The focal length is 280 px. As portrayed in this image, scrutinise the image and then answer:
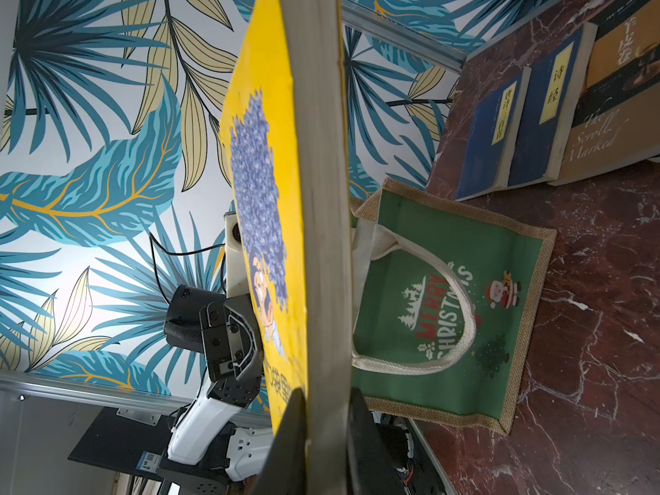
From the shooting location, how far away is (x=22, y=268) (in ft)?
2.05

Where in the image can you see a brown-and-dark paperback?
[639,86]

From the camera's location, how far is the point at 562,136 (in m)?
0.36

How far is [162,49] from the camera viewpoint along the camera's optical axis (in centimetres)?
58.8

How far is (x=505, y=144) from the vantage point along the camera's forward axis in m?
0.44

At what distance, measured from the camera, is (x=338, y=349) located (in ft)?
0.26

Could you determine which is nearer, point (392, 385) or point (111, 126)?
point (392, 385)

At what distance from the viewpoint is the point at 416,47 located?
0.68m

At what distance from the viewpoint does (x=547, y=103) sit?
389 mm

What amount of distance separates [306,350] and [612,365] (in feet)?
1.18

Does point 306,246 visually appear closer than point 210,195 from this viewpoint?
Yes

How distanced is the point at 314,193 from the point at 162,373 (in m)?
0.87

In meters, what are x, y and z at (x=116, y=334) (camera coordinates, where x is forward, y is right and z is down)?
(0.698, -0.543, 0.206)

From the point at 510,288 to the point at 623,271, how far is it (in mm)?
110

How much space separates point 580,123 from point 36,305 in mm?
1087

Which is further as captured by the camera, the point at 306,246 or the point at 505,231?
the point at 505,231

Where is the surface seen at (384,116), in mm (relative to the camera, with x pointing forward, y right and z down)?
(717, 139, -314)

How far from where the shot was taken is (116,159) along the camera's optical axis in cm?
61.2
